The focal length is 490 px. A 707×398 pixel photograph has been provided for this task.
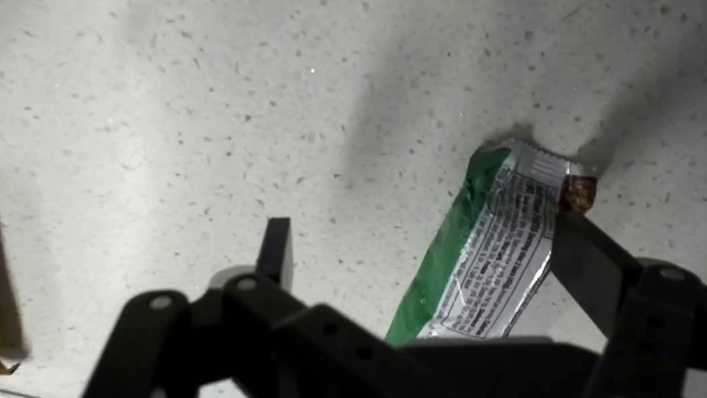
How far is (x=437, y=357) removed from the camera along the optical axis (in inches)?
3.77

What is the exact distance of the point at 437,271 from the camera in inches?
7.23

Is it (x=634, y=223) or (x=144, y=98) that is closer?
(x=144, y=98)

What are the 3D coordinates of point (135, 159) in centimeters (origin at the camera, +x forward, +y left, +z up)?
(19.1, 8.7, 1.6)

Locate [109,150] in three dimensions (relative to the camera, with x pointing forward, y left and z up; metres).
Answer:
(0.190, 0.098, 0.019)

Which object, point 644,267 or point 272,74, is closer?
point 644,267

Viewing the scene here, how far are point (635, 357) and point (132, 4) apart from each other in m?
0.174

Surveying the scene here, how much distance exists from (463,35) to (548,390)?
119mm

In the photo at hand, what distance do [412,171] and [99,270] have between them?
14.8 cm

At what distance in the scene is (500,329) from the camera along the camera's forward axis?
0.613ft

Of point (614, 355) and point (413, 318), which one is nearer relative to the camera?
point (614, 355)

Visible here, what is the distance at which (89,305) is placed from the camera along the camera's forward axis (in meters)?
0.228

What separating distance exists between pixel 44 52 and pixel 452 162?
0.157 metres

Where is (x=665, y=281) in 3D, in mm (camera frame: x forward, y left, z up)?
(120, -74, -20)

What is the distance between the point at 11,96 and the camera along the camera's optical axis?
179 mm

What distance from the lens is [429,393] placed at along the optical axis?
76mm

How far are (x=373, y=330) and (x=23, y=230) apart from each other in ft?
0.537

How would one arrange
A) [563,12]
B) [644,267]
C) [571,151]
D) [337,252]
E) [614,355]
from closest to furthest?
[614,355]
[644,267]
[563,12]
[571,151]
[337,252]

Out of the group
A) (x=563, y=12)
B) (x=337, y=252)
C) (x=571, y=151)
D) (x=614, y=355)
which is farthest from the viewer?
(x=337, y=252)

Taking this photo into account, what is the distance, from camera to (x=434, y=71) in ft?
0.568

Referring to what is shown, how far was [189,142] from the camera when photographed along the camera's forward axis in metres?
0.188

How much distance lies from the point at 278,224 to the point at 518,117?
97 millimetres

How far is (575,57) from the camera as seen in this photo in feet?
0.559
